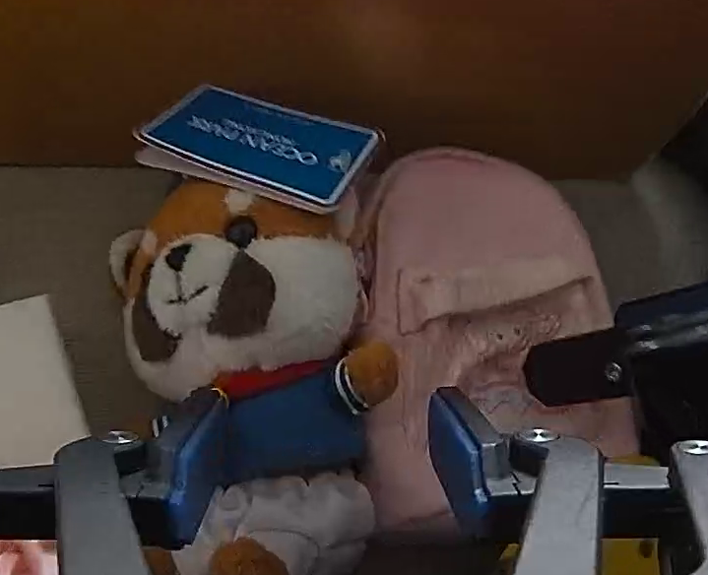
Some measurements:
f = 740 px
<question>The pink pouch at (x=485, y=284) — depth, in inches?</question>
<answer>About 7.5 in.</answer>
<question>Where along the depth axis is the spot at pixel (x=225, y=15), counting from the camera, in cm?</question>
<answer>Maybe 17.5 cm.</answer>
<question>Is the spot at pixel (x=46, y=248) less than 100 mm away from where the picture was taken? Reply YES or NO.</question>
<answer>NO</answer>
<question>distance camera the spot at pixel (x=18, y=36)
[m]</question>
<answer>Approximately 0.171 m.</answer>
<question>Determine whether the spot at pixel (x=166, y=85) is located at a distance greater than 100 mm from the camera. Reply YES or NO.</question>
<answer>YES</answer>
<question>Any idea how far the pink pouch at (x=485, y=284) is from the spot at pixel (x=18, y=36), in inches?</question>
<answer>My estimate is 5.5 in.</answer>
